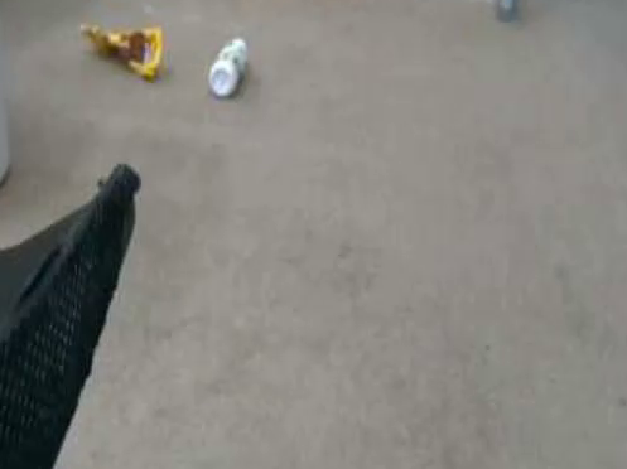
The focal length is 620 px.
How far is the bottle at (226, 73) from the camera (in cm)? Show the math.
Actual size ≈ 11.3 cm
Opposite edges: (215, 96), (243, 40)
Size in pixels = √((243 - 215)² + (96 - 40)²) = 63 px
Depth = focal length · actual size / size in pixels = 620 · 11.3 / 63 = 111.2 cm
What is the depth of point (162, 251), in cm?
72.9
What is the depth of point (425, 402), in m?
0.587
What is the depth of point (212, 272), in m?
0.704
